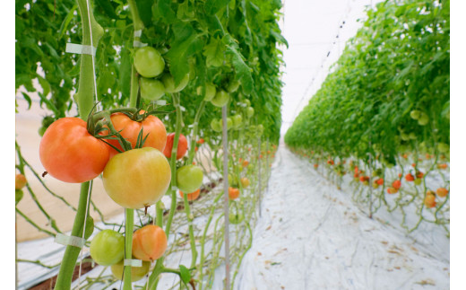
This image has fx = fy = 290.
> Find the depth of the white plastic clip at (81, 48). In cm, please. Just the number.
35.0
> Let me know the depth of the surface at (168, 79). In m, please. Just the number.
0.545
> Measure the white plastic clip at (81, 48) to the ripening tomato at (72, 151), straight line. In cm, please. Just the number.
13.4
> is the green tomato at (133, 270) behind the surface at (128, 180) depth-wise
Yes.
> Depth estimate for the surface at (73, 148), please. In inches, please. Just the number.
11.6
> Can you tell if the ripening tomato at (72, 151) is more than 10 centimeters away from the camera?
Yes.
